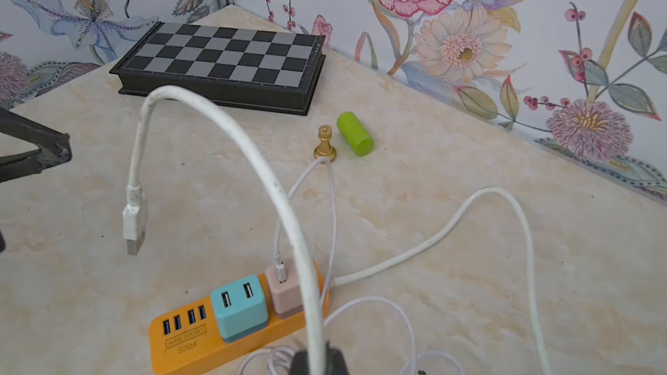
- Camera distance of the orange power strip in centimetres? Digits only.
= 31.2
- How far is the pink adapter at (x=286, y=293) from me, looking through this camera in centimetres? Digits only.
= 29.8
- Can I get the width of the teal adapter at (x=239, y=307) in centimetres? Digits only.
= 3.9
